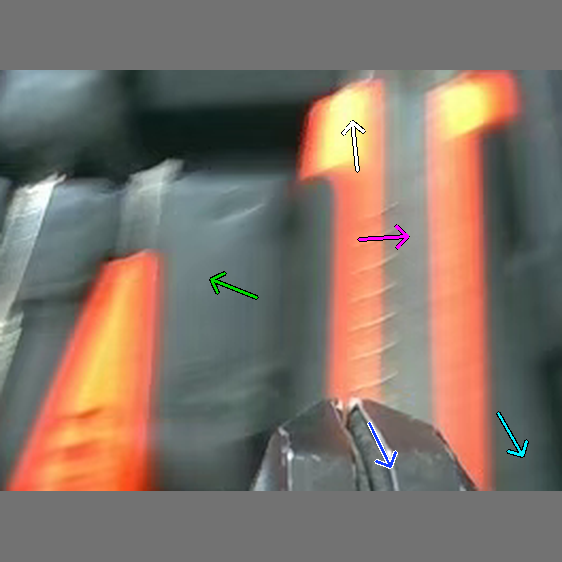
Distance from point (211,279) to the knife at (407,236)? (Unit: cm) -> Around 2.9 centimeters
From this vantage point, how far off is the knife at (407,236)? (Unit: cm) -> Around 12.3 centimeters
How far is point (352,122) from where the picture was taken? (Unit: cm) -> Around 13.6 centimeters
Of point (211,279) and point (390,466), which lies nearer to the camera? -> Point (390,466)
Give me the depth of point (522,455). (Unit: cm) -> Around 10.1 centimeters
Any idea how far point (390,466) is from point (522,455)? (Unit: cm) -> Around 3.2 centimeters
